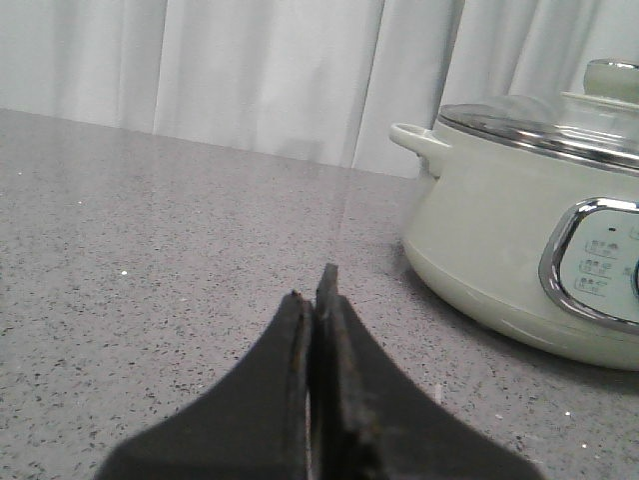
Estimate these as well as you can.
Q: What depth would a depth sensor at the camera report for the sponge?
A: not found
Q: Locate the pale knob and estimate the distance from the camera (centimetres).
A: (611, 79), 35.0 centimeters
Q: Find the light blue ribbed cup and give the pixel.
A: not in this picture
